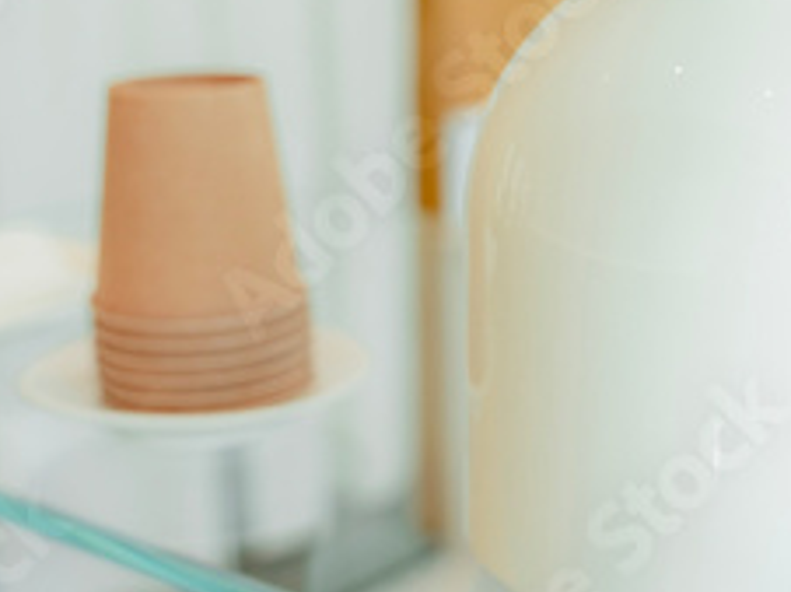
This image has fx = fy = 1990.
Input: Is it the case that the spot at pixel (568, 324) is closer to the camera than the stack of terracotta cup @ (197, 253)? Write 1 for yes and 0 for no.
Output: 1
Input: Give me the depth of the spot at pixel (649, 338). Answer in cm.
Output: 48.8 cm
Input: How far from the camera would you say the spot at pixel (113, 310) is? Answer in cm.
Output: 69.5 cm
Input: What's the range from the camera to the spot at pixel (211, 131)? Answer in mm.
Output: 688 mm
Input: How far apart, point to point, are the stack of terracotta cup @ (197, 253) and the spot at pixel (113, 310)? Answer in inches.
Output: 1.5 in
